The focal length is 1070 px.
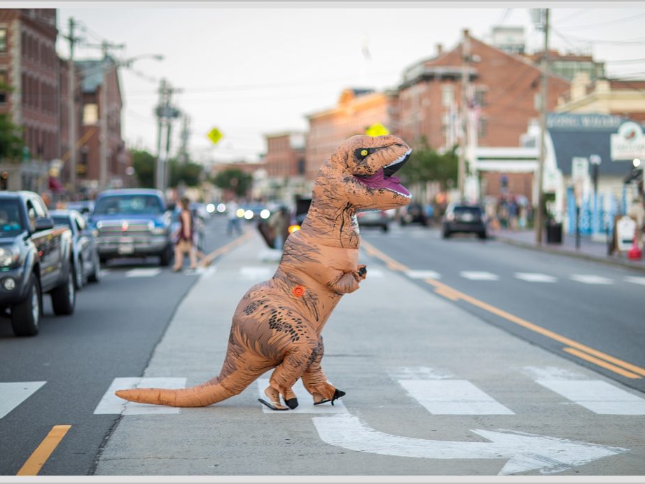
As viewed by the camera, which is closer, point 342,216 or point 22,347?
point 342,216

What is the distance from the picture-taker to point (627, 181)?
3443 centimetres

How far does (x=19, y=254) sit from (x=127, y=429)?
5.96 metres

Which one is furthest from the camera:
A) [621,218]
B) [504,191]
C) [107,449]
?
[504,191]

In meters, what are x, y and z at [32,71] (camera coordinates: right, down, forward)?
(-17.71, -10.44, 65.21)

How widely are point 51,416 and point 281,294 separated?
2035mm

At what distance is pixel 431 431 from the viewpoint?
24.0ft

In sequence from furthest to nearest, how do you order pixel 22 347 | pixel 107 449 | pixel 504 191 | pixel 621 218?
pixel 504 191
pixel 621 218
pixel 22 347
pixel 107 449

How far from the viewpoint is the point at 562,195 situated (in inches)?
2260

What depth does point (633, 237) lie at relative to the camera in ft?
107

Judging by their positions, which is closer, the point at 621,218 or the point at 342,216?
the point at 342,216

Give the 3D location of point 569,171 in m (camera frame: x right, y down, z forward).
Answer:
(12.45, -3.57, 53.86)

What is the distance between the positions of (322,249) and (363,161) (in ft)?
2.20

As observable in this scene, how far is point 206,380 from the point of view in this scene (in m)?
9.66

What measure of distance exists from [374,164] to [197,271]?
59.3 feet

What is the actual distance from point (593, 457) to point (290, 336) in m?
2.15

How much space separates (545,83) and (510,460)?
36566mm

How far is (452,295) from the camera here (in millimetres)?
19326

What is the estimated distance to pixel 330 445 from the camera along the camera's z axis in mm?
6801

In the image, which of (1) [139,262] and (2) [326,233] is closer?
(2) [326,233]

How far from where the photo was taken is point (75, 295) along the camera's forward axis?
19.3 m

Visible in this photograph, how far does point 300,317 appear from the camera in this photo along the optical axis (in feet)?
24.4

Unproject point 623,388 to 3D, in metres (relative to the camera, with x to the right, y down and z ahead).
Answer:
(2.70, 1.31, 9.55)
